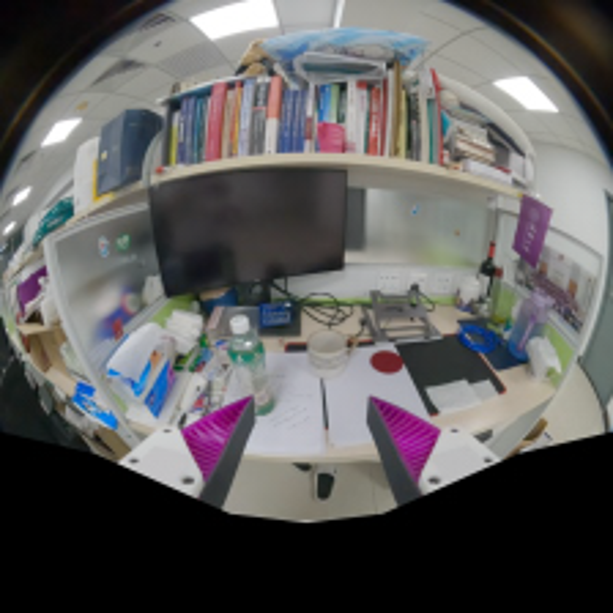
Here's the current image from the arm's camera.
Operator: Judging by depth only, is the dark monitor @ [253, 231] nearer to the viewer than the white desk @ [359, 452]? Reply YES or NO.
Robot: NO.
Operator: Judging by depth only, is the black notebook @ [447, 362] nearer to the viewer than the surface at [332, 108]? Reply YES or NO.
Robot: NO.
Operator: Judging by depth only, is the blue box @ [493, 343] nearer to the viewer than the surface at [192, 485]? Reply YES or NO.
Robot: NO.
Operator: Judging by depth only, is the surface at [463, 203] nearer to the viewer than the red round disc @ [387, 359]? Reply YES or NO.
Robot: NO.
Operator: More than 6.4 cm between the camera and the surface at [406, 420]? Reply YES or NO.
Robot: YES.
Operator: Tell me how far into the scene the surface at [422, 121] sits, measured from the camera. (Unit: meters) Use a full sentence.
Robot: Along the camera's viewing axis, the surface at [422, 121] is 0.40 m out.
